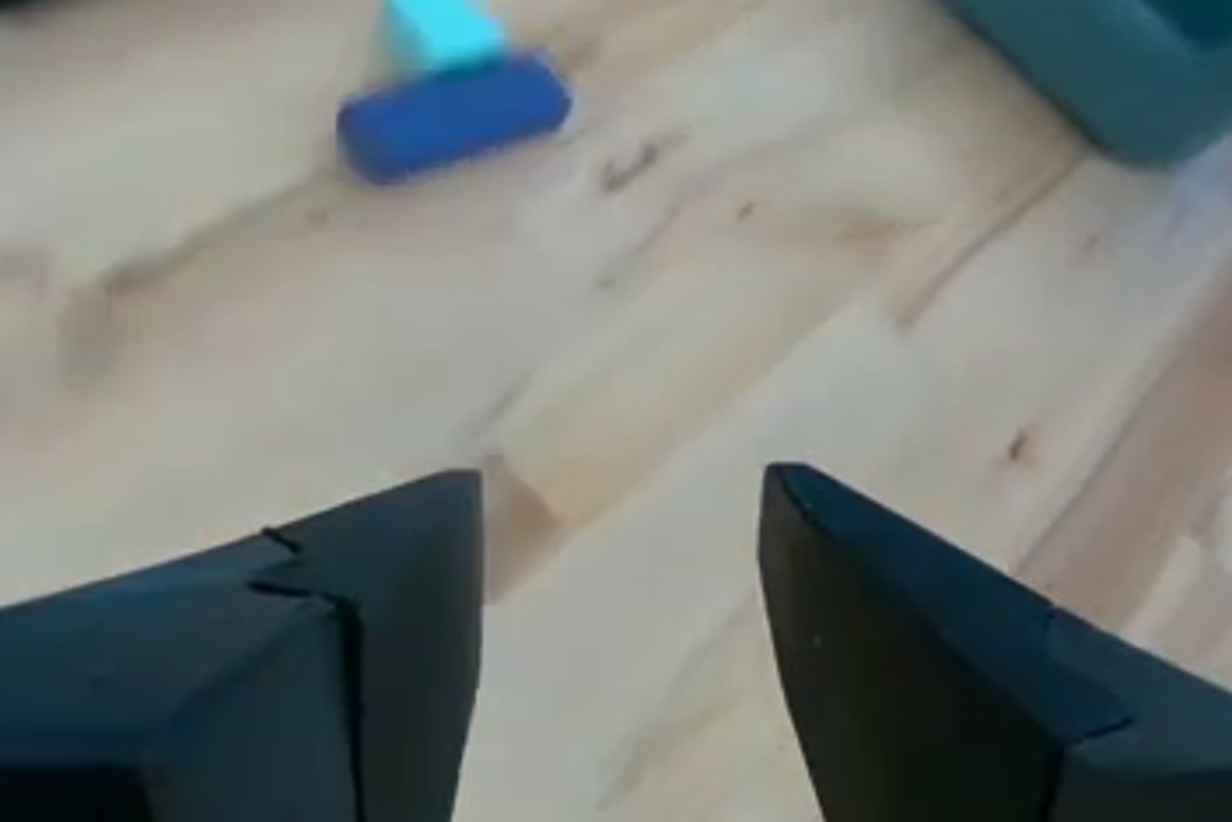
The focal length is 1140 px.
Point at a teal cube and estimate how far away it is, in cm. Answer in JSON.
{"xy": [446, 33], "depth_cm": 36.8}
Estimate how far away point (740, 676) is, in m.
0.292
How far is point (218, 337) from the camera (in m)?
0.298
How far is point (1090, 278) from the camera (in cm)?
42.8
